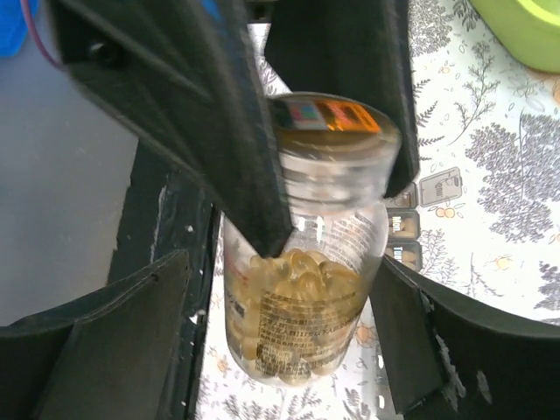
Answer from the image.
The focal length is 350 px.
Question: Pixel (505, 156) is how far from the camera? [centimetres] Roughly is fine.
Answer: 32cm

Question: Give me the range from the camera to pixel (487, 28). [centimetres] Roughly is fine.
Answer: 37cm

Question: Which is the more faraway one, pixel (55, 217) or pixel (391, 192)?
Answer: pixel (55, 217)

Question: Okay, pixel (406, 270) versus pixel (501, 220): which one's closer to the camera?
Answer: pixel (406, 270)

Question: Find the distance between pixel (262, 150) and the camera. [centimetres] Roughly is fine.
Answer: 7cm

